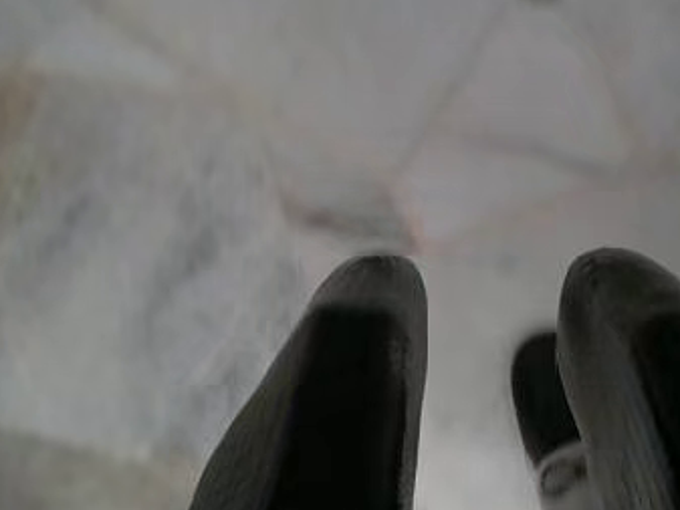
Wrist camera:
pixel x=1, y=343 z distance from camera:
79.5 centimetres
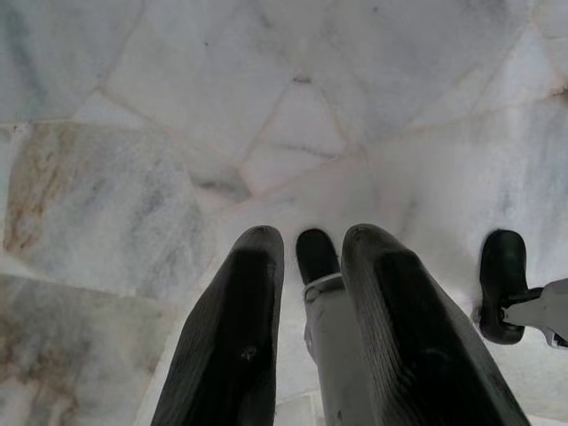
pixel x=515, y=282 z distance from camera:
61.5 centimetres
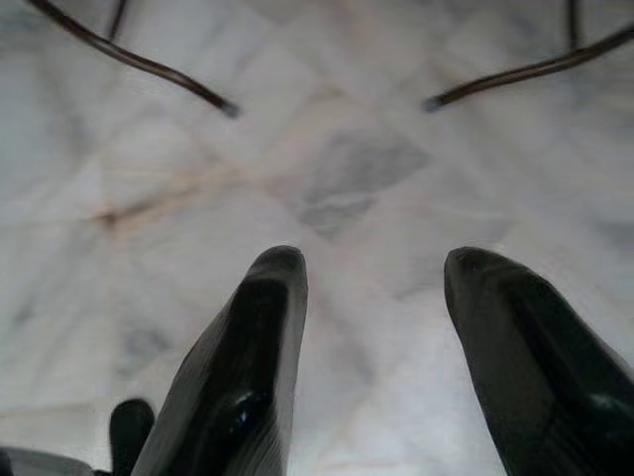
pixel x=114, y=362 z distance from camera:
67.7 centimetres
